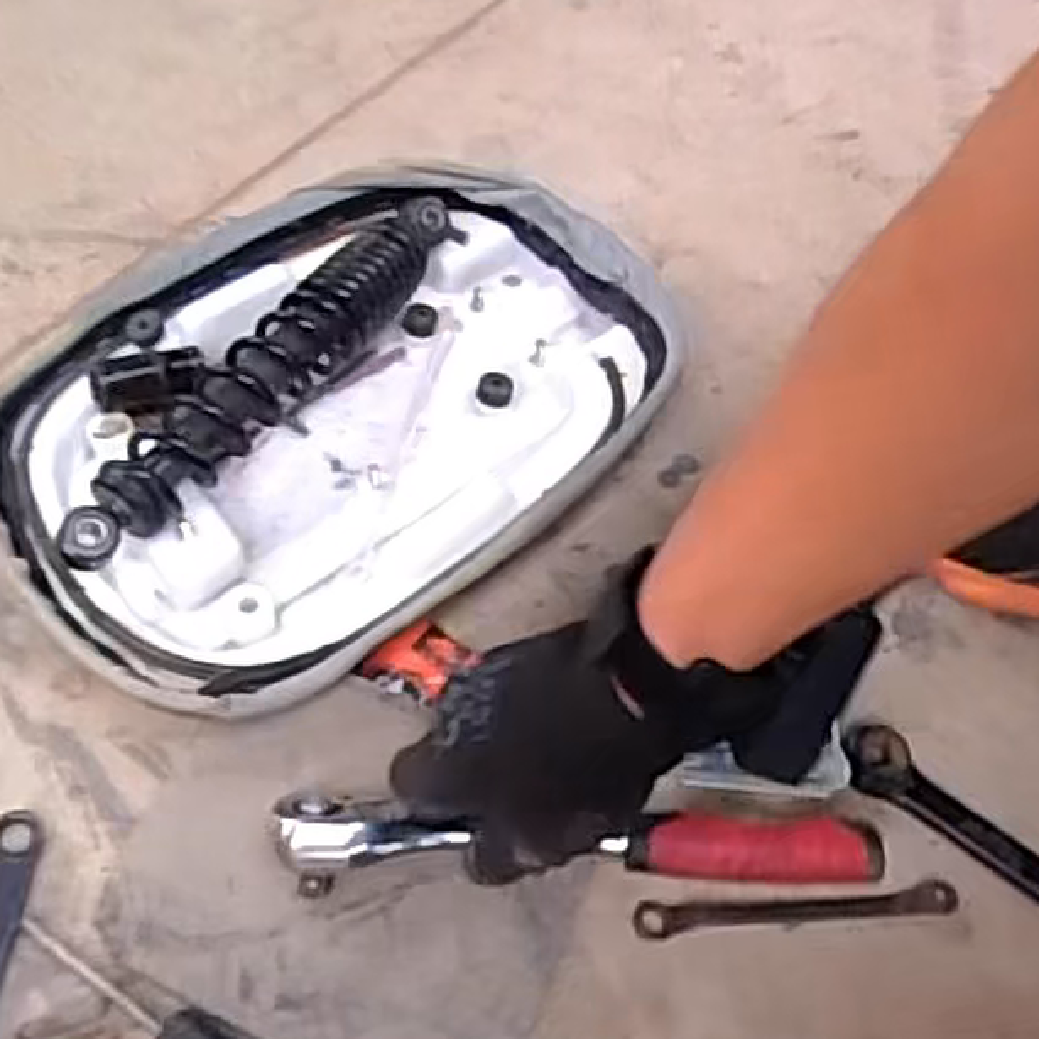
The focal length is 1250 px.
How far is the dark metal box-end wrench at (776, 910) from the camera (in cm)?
54.3
